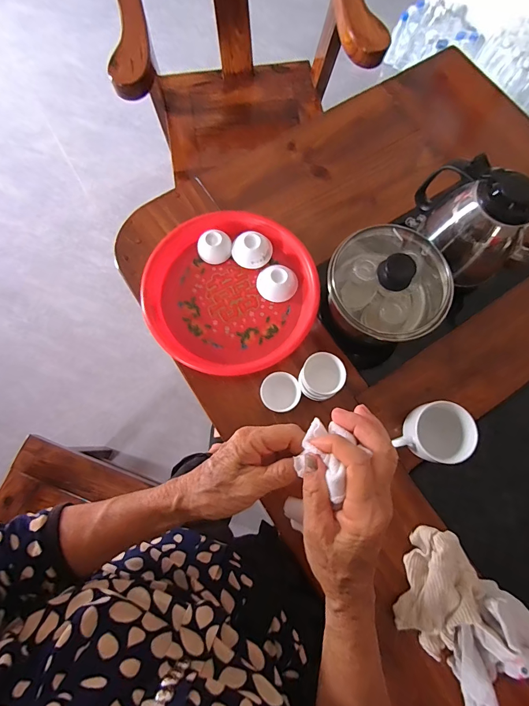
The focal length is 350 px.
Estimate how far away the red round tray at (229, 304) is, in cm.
53.4
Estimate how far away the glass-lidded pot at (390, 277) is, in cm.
49.2
